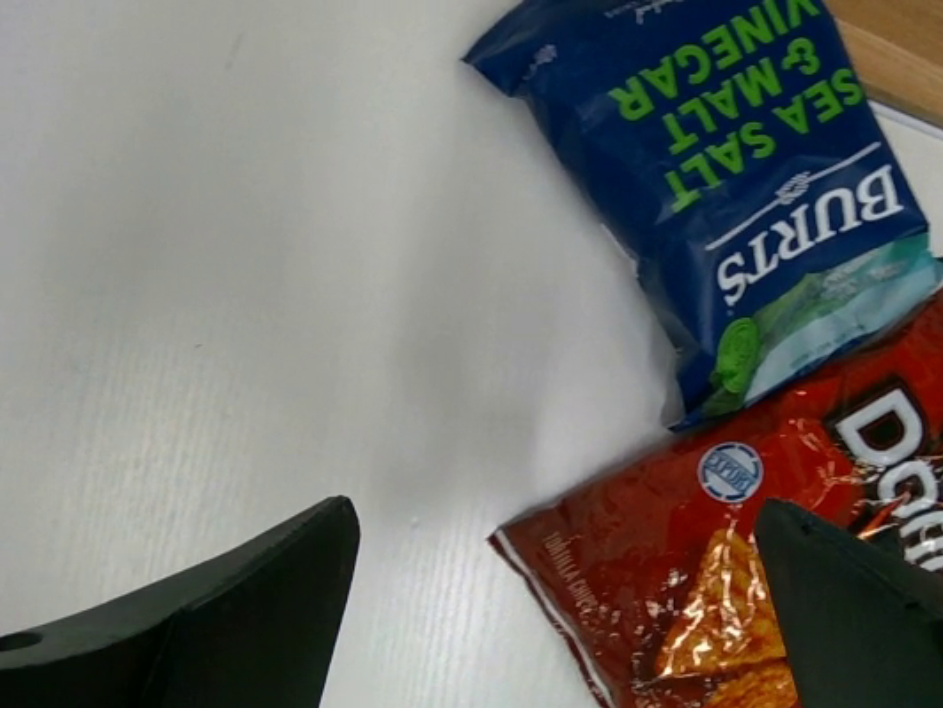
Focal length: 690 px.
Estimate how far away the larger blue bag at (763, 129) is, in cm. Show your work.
Actual size ≈ 10.3 cm
Edge pixels: (607, 222), (855, 75)
Size in pixels = sqrt((855 - 607)^2 + (222 - 75)^2) = 288 px
Distance = focal length * actual size / size in pixels = 690 * 10.3 / 288 = 24.7 cm
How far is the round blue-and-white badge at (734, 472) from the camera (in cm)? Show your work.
Actual size ≈ 2.5 cm
Edge pixels: (699, 472), (763, 472)
Size in pixels = 763 - 699 = 64 px
Distance = focal length * actual size / size in pixels = 690 * 2.5 / 64 = 27.0 cm
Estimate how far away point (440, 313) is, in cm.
26.2
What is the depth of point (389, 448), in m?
0.261
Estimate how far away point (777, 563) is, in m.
0.142
